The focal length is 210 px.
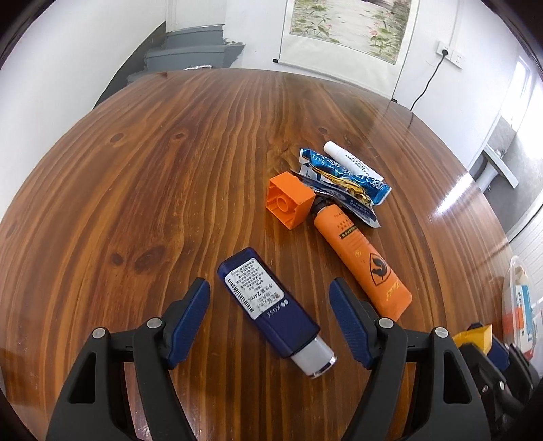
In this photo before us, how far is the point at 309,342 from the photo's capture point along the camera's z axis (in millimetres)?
99

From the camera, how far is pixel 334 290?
109 millimetres

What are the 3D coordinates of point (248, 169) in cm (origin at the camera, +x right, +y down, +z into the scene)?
(-1.9, -5.9, 20.6)

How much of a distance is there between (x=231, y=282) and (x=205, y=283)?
0.58 inches

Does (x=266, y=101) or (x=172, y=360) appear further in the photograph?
(x=266, y=101)

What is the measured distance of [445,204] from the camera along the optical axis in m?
0.23

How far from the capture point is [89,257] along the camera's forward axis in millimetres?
126

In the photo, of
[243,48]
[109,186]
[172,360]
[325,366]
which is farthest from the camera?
[243,48]

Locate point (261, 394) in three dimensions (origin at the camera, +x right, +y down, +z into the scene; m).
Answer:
(-0.004, 0.099, 0.094)

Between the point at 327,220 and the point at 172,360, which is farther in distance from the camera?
the point at 327,220

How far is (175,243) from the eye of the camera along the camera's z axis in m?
0.15

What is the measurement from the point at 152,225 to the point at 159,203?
0.080ft

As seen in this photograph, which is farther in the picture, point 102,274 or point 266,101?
point 266,101

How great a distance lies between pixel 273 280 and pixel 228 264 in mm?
28

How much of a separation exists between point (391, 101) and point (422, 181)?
547 millimetres

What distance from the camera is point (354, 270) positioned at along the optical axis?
5.44 inches

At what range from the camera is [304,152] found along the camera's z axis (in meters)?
0.17

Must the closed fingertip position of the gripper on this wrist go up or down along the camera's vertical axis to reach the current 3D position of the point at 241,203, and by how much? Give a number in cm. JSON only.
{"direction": "up", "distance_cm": 5.5}

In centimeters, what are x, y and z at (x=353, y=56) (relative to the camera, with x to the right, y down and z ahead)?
(47.9, -95.1, 80.0)

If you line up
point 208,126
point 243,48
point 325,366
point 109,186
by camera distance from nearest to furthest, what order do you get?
point 325,366 → point 109,186 → point 208,126 → point 243,48

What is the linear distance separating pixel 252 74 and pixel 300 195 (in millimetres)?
525

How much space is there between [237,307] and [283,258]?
0.160ft

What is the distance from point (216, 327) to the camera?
4.59 inches

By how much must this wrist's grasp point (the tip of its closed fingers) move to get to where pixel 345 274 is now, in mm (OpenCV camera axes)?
(59, 1, 18)

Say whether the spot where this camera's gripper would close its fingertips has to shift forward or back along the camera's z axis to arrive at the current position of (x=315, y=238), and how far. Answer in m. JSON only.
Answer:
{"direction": "forward", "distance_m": 0.034}

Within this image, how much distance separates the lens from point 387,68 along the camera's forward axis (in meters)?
0.75

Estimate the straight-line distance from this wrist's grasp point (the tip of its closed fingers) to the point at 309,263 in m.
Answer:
0.04
